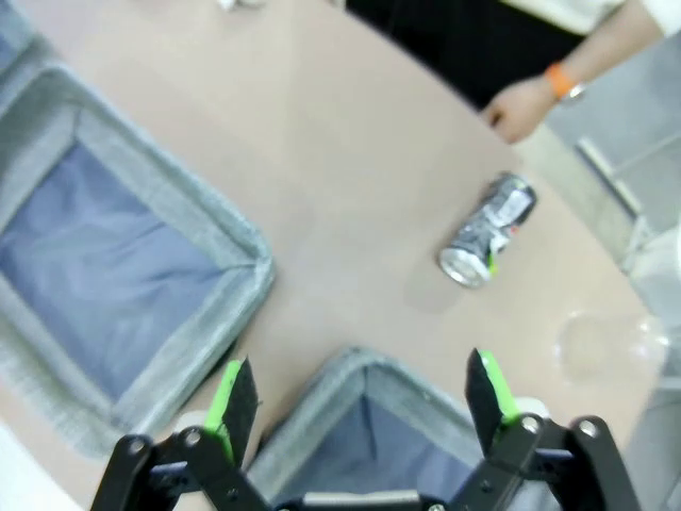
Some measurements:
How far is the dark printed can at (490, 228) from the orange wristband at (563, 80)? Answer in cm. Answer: 26.5 centimetres
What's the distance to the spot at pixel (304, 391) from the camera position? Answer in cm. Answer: 32.0 centimetres
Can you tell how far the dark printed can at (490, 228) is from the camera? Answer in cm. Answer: 33.4 centimetres
